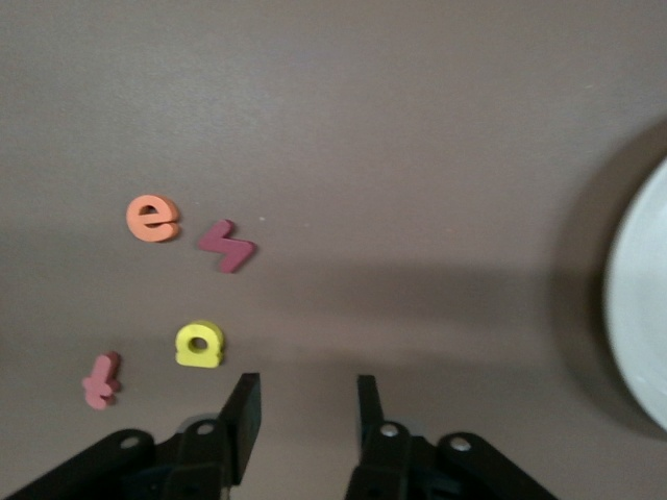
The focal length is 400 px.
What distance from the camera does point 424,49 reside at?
21.1 centimetres

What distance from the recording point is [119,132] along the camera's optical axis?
0.718 ft

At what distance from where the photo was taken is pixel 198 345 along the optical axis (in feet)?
0.770

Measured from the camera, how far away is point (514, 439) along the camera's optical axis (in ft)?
0.788

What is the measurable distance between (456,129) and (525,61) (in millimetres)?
49

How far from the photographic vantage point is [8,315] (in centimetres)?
23.5

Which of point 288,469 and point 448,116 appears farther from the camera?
point 288,469

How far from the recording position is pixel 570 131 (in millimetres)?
215

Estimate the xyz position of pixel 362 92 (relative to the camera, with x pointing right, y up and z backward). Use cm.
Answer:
(1.4, 8.5, -21.4)

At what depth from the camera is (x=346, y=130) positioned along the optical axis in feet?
0.712

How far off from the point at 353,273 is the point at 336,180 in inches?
2.07

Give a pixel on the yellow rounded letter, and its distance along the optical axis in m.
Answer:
(198, 346), 0.235 m

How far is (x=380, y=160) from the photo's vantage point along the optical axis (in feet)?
0.719

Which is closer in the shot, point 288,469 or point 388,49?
point 388,49

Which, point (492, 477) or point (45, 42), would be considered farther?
point (45, 42)

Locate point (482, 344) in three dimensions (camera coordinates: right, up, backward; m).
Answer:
(0.084, -0.054, -0.232)

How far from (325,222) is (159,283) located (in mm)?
102
